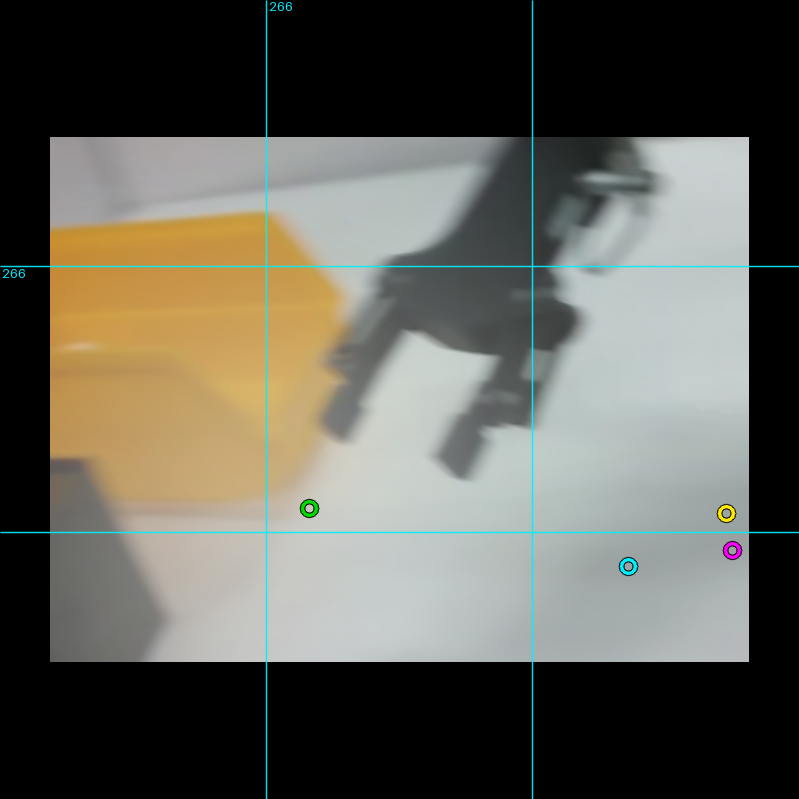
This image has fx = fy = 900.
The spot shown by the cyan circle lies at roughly seventeen inches from the camera.
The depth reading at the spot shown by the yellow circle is seventeen inches.
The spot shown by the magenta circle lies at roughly sixteen inches from the camera.
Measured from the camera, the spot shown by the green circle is twenty inches away.
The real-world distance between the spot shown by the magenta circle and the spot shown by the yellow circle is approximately one inch.
